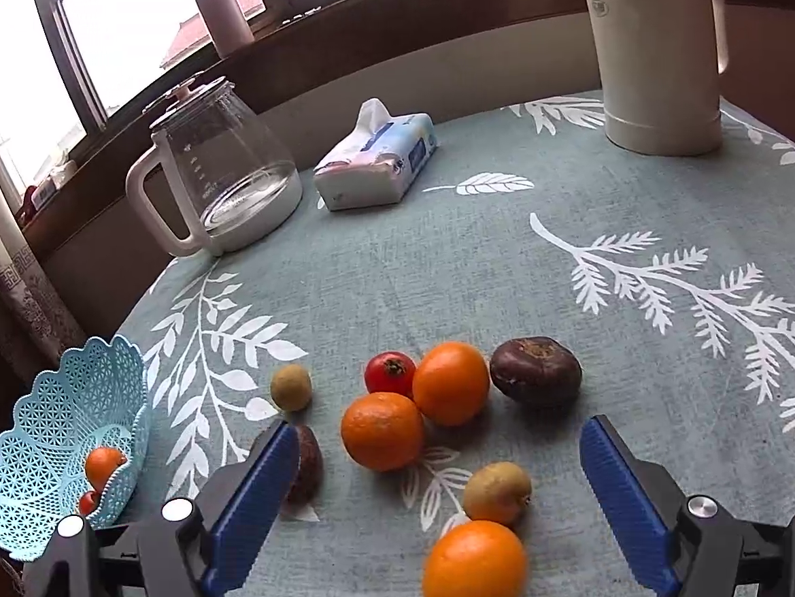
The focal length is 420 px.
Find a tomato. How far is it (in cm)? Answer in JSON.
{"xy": [388, 372], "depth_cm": 20.9}
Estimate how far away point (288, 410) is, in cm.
23.9
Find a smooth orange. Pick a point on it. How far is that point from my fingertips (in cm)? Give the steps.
Where the fingertips would meet: pixel (443, 425), depth ≈ 12.9 cm
Smooth orange: pixel (381, 424), depth ≈ 17.8 cm
Ahead = object depth − fingertip depth = 17.8 − 12.9 = 4.9 cm
Right of the fingertips ≈ -2.7 cm
Down from the fingertips ≈ 1.4 cm
Total distance = √(ahead² + right² + down²) = √(4.9² + (-2.7)² + 1.4²) = 5.8 cm
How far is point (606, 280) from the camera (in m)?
0.24
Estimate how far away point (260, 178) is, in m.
0.44
